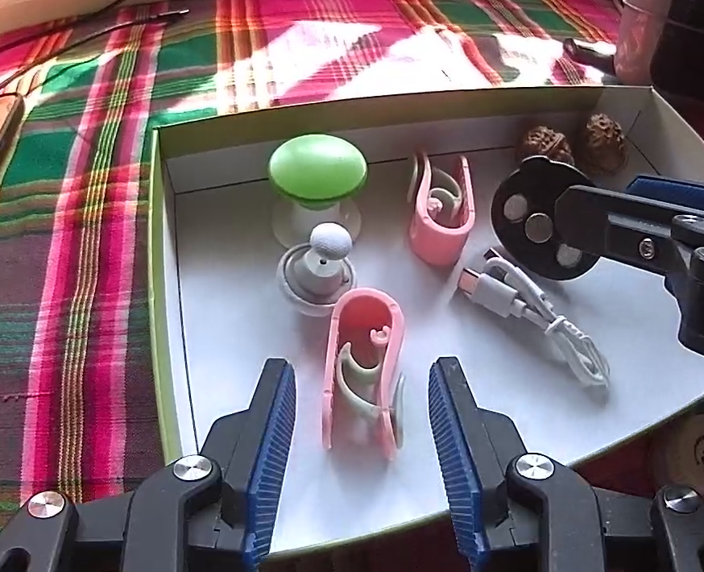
Of the spot at (656,218) and the spot at (324,261), the camera is closer to the spot at (656,218).
The spot at (438,71) sits deeper in the scene than the spot at (701,453), by 5.3 in.
Seen from the camera, the spot at (42,416) lies at a depth of 5.4 in.
The distance from the camera to the spot at (540,203) is 6.8 in.
Measured from the camera, the spot at (358,260) is 7.1 in away.
